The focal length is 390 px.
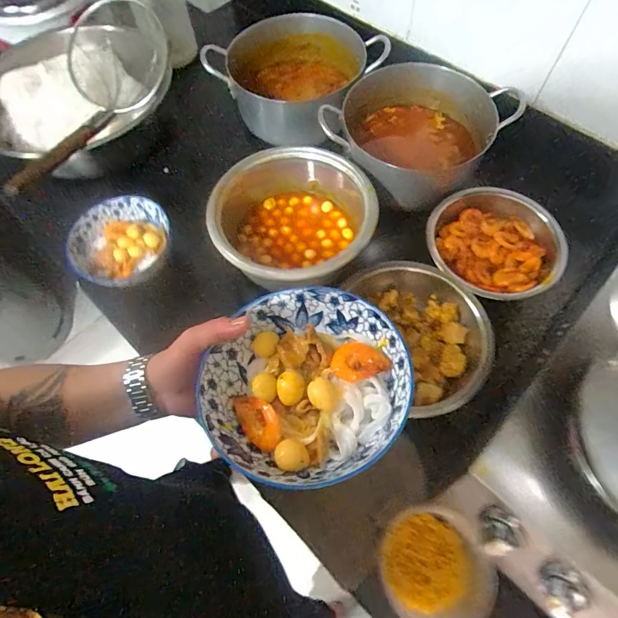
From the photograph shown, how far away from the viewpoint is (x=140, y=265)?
673mm

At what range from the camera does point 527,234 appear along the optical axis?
697 millimetres

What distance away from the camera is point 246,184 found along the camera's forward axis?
0.718 meters

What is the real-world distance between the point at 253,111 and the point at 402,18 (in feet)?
1.788

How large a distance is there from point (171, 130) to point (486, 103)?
2.013 ft

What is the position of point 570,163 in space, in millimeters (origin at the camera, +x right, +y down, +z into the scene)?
(452, -251, 679)

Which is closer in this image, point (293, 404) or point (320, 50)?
point (293, 404)

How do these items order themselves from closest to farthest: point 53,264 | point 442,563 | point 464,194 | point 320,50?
point 442,563 < point 464,194 < point 320,50 < point 53,264

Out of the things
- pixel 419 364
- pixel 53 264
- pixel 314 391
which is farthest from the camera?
pixel 53 264

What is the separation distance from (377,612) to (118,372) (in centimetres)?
46.0

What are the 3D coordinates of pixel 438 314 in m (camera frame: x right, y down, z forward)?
(0.214, 0.009, 0.647)

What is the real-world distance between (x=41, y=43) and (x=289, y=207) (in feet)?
2.153

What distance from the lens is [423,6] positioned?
95.6 cm

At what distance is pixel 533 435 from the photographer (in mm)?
582

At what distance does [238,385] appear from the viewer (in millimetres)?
369

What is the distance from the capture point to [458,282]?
63.1 centimetres

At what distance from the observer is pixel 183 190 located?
0.890m

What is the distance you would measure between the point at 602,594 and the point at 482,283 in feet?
1.391

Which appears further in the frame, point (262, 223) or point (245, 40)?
point (245, 40)

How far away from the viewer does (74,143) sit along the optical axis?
2.325 feet

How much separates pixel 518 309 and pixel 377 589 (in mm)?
494

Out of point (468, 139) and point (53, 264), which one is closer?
point (468, 139)

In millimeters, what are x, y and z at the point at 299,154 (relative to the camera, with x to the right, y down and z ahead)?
(-16, -272, 691)
